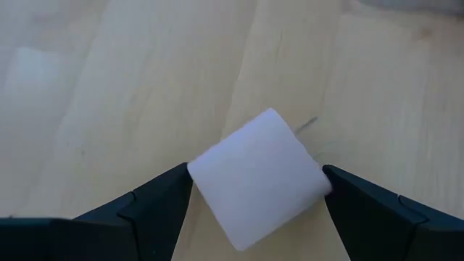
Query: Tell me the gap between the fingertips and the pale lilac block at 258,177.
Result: 1.7 centimeters
